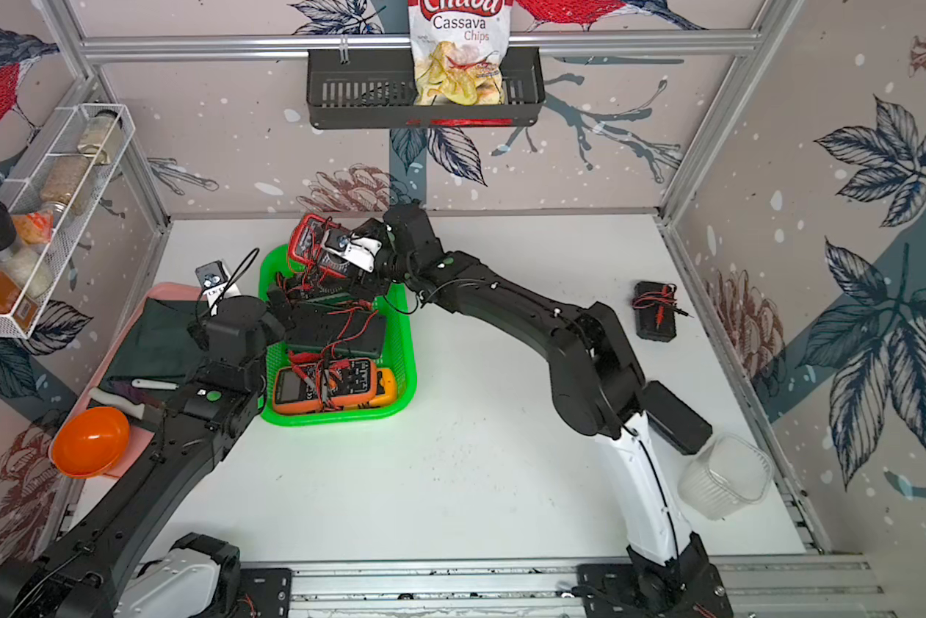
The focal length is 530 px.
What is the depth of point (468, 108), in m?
0.875
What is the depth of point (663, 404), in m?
0.896
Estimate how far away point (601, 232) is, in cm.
119.8
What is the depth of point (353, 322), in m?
0.930
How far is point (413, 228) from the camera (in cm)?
76.3
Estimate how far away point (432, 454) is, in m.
0.878
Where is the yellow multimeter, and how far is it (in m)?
(385, 395), 0.893 m
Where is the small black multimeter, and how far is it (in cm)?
(654, 302), 101.8 cm
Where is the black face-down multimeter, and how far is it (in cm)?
(343, 327), 91.8 cm
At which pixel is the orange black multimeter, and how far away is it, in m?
(331, 383), 0.865 m
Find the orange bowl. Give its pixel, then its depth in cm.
(87, 442), 85.8 cm
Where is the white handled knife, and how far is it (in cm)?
(117, 402), 91.6 cm
